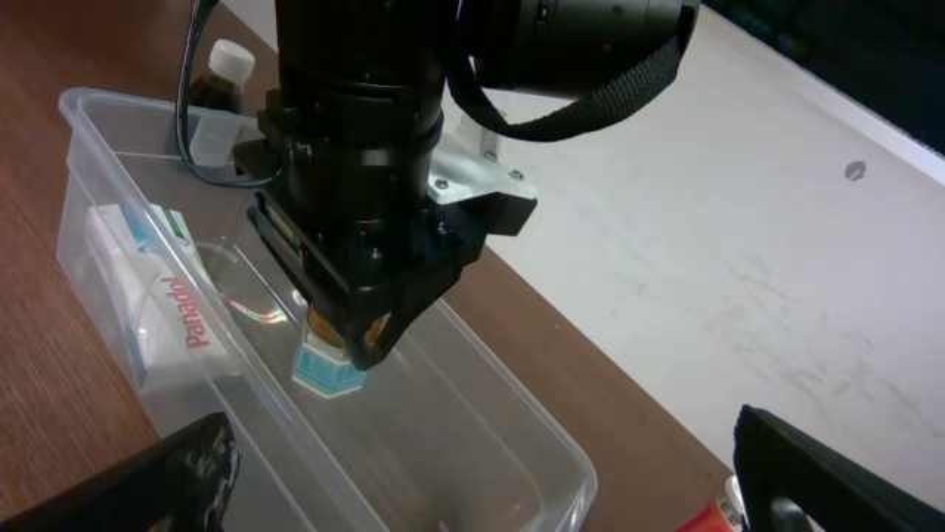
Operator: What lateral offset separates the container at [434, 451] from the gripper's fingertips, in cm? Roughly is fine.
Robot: Just about 2cm to the left.
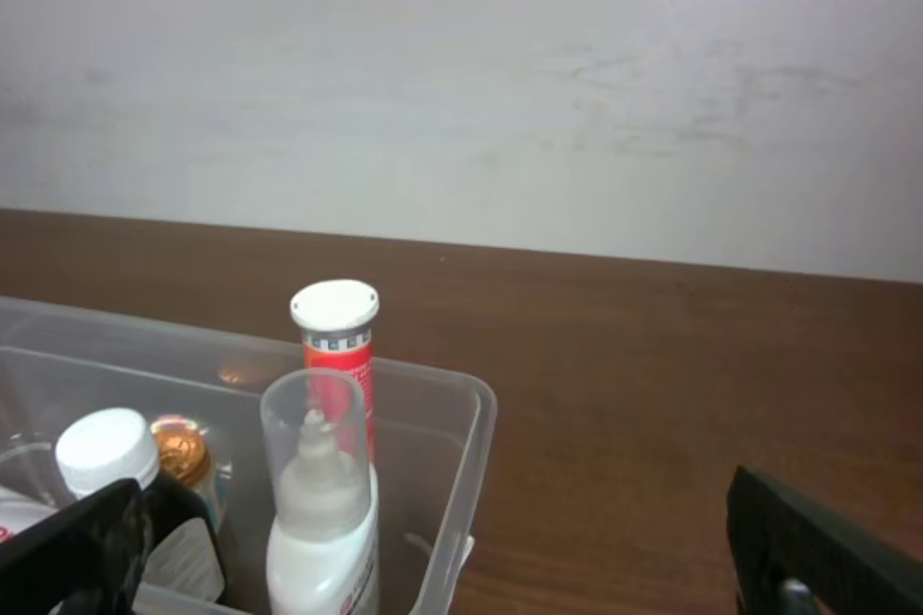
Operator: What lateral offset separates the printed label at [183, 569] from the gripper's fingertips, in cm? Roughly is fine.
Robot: Just about 9cm to the left.
